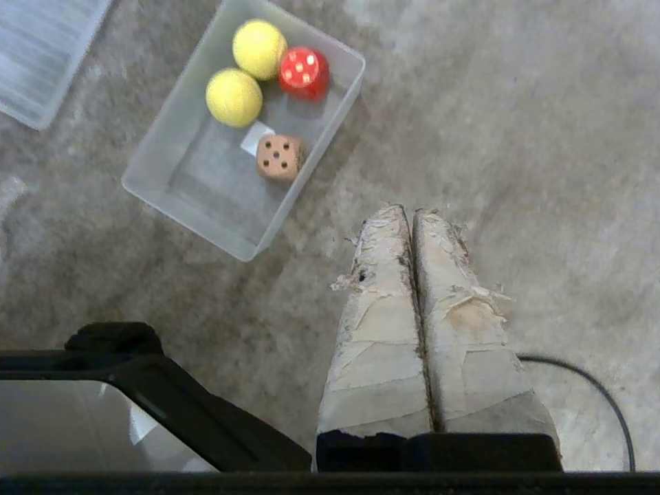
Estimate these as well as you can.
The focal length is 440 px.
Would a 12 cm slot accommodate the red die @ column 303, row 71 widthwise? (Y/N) Y
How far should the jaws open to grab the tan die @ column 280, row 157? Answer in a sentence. The width of the tan die @ column 280, row 157 is 6 cm.
